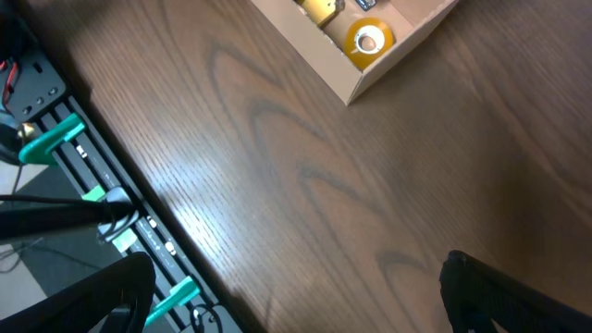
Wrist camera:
To come in line with the gripper, the tape roll at column 371, row 40 has to travel across the image to the left.
Relative to the box at column 344, row 77, the gripper is on the left.
The vertical direction in the image that takes the gripper toward the box at column 344, row 77 is up.
